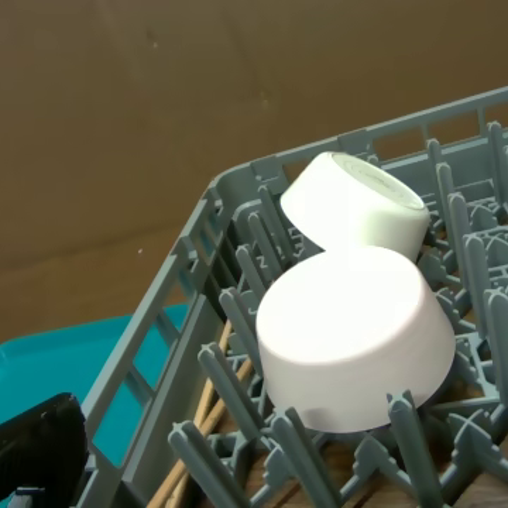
Q: What is the Euclidean distance from the gripper fingertips to the wooden stick at <215, 415> in cm? Roughly is fine. Leave out the unit.
A: 22
